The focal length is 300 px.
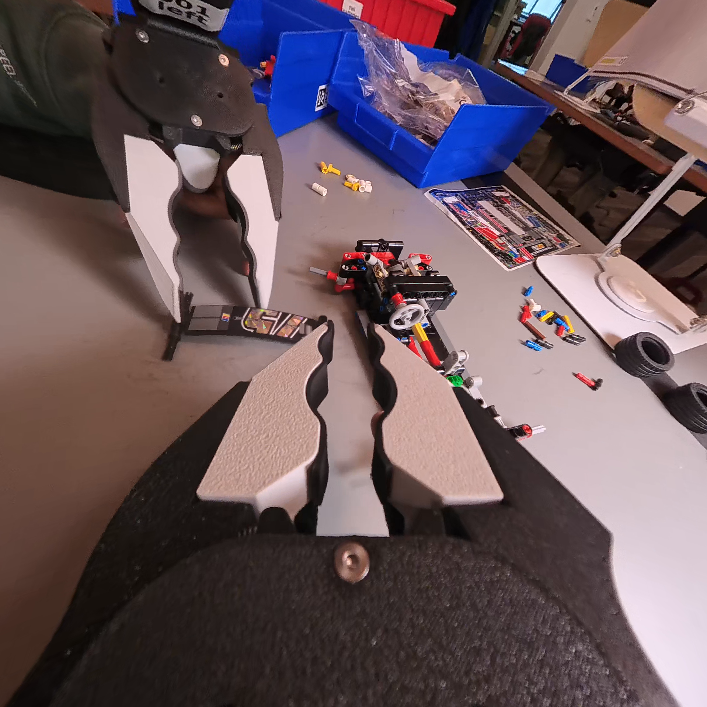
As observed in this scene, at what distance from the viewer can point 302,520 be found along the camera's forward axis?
0.155 meters

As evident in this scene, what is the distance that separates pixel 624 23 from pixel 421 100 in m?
1.801

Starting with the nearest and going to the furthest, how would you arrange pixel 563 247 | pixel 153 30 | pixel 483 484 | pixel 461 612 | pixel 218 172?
pixel 461 612, pixel 483 484, pixel 153 30, pixel 218 172, pixel 563 247

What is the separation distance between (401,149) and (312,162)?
0.118m

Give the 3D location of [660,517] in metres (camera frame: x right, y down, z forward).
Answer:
(0.219, 0.117, 0.212)

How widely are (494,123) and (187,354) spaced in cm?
47.5

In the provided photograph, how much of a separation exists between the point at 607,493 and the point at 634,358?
0.497 ft

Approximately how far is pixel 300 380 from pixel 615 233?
86.69 inches

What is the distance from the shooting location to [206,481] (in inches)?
2.59

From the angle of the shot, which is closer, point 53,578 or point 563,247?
point 53,578

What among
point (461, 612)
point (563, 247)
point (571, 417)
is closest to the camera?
point (461, 612)

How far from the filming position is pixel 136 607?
0.045 metres

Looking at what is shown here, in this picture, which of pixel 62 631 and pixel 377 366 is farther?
pixel 377 366

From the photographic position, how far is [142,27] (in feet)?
0.516

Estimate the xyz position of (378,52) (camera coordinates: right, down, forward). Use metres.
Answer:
(0.034, -0.414, 0.409)

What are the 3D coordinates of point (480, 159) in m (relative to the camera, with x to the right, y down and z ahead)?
(0.196, -0.298, 0.456)

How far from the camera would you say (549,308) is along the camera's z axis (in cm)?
32.9

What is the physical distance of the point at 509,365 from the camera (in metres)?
0.261

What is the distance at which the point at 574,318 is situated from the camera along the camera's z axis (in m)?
0.330

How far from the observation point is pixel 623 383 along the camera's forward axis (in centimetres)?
28.8

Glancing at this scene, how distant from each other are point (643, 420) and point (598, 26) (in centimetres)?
219.2

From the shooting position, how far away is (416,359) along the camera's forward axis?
107mm

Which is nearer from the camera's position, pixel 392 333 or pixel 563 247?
pixel 392 333
